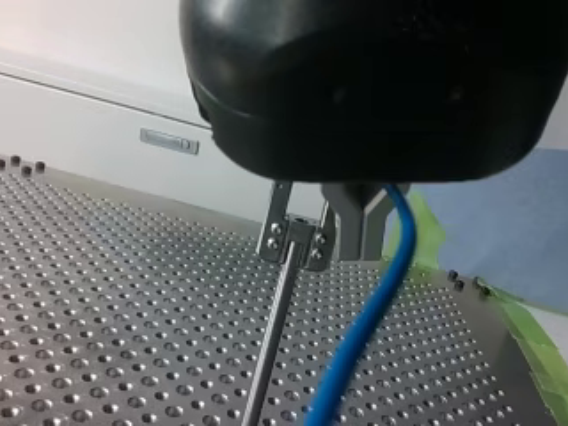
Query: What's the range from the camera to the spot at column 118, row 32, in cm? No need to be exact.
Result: ~133cm.
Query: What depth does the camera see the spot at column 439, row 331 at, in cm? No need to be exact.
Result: ~46cm.
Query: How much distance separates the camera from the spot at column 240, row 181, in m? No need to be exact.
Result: ~1.11m.
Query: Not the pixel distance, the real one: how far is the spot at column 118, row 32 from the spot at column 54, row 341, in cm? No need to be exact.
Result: ~115cm.
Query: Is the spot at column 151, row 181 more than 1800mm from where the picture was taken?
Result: No.
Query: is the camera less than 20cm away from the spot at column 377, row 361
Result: No.
